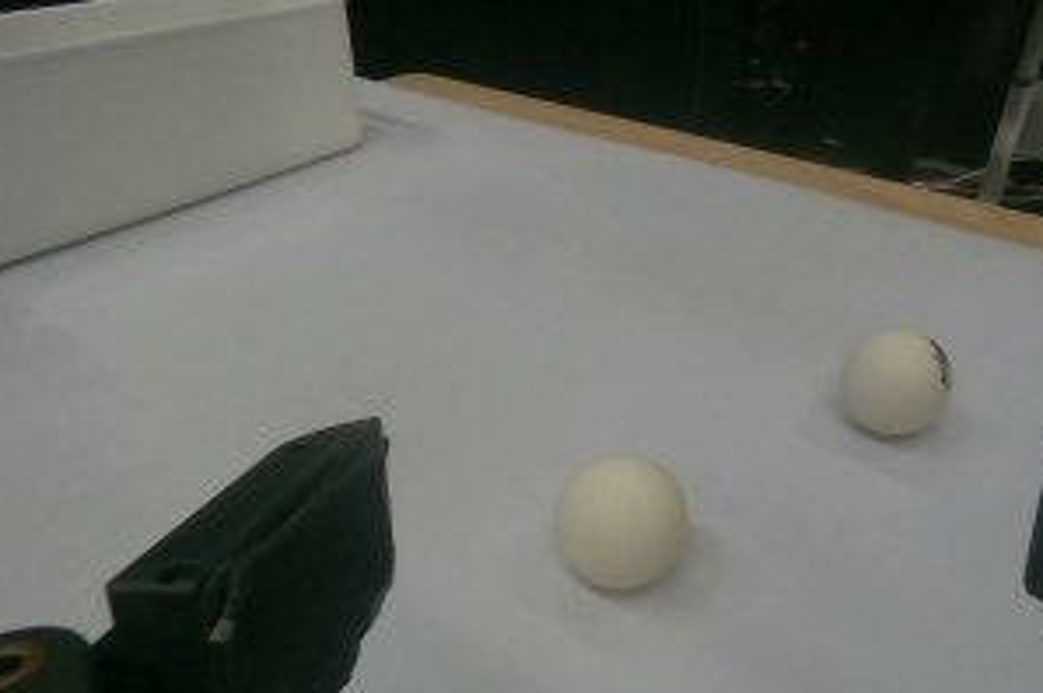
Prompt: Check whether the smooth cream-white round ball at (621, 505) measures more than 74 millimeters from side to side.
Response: No.

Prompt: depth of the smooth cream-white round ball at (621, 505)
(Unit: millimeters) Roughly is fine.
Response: 214 millimeters.

